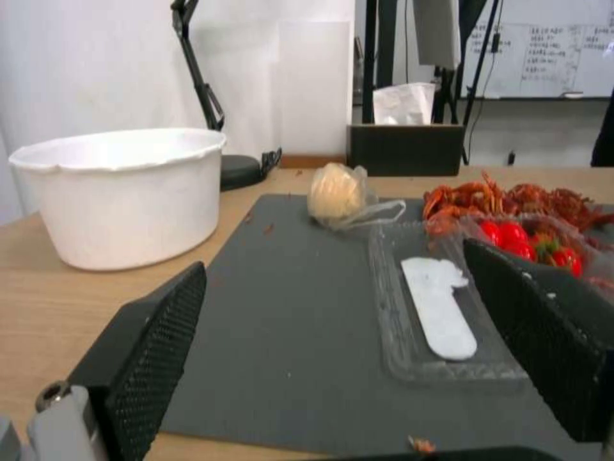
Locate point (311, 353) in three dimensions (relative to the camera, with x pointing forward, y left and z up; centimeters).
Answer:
(24.0, -0.5, -6.9)

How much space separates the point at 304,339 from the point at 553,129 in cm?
305.5

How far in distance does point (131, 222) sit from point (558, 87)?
285.2 cm

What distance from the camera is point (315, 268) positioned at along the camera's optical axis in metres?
0.34

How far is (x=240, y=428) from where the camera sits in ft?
0.63

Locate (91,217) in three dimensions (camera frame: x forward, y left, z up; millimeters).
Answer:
(319, 222, 14)

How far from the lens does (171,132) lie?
489 millimetres

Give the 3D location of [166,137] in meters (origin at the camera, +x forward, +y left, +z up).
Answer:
(0.489, 0.221, 0.115)

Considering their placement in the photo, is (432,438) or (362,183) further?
(362,183)

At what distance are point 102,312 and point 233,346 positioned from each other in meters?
0.14

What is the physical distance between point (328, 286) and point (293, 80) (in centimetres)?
48.0

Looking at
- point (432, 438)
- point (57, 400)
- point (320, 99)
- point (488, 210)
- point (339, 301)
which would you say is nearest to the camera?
point (57, 400)

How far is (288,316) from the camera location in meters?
0.28

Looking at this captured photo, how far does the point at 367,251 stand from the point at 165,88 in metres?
0.63

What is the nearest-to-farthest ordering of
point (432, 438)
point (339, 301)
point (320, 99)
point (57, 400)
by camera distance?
point (57, 400) → point (432, 438) → point (339, 301) → point (320, 99)

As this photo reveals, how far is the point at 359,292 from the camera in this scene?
0.995ft

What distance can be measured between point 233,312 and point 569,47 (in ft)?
9.29

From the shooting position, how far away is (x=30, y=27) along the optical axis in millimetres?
745

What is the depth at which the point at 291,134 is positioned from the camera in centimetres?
71.8

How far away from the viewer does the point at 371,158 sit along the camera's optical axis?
0.63 metres

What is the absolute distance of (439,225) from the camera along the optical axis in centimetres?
37.0

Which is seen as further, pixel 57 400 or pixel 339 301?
pixel 339 301

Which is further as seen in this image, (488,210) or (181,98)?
(181,98)
